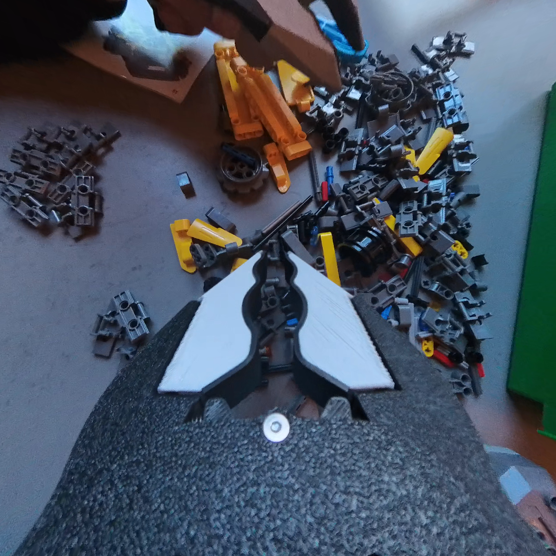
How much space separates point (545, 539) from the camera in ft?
0.37

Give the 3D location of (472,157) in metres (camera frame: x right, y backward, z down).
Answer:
(0.147, -0.176, -0.091)

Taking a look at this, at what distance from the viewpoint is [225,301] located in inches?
3.73

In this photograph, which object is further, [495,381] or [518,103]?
[518,103]

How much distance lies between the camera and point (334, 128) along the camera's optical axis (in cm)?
19.0

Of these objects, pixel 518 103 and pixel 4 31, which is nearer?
pixel 4 31

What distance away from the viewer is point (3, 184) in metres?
0.17

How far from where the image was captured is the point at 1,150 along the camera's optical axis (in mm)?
179

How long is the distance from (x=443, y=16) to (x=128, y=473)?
0.38 meters

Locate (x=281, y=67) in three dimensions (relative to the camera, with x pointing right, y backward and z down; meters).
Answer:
(0.003, -0.193, -0.175)

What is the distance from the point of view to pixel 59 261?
0.17m

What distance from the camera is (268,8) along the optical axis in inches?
4.76

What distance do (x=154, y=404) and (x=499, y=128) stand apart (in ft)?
1.00

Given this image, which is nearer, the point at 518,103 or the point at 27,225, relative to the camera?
the point at 27,225

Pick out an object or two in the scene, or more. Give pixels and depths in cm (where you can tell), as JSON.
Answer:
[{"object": "blue band", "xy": [337, 42]}, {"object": "orange assembly", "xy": [259, 105], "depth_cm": 17.6}, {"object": "booklet", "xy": [135, 60], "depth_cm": 19.7}]

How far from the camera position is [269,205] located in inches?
7.07

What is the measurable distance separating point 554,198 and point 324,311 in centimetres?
21.0

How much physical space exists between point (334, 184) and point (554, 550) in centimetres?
22.9
